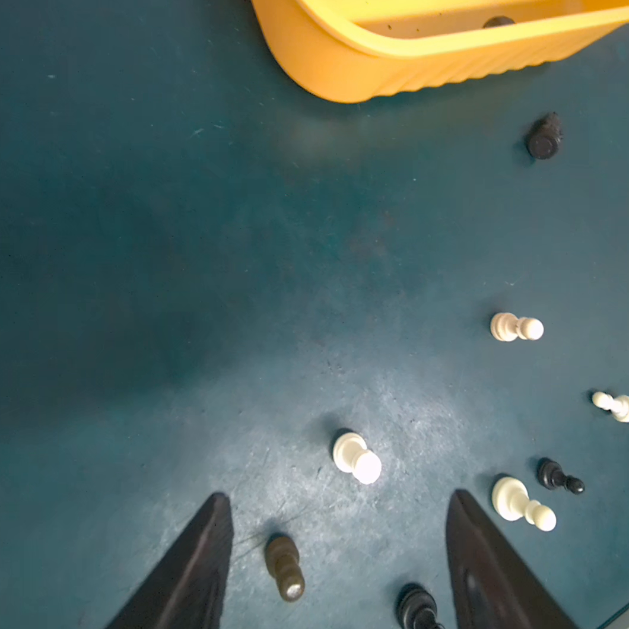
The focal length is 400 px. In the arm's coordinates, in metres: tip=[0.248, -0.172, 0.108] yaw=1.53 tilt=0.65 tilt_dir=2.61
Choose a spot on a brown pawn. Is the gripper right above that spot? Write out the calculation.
Brown pawn: at (285, 568)
Spot straight below the gripper: (268, 432)
Gap right in the picture ≈ 0.006 m
Gap up in the picture ≈ -0.051 m
Picture right, in the arm's axes = (cos(yaw), sin(yaw)) = (cos(1.53), sin(1.53)) = (0.041, 0.999)
Picture up, in the arm's axes = (-sin(yaw), cos(yaw)) = (-0.999, 0.041)
Move = gap right × picture right + gap up × picture up = 0.006 × (0.041, 0.999) + (-0.051) × (-0.999, 0.041) = (0.051, 0.004) m
Target = tip + move = (0.248, -0.172) + (0.051, 0.004) = (0.299, -0.168) m
Distance to move = √(0.051² + 0.004²) = 0.051 m
Lined up (within 0.02 m)? 0.051 ≥ 0.02, so no
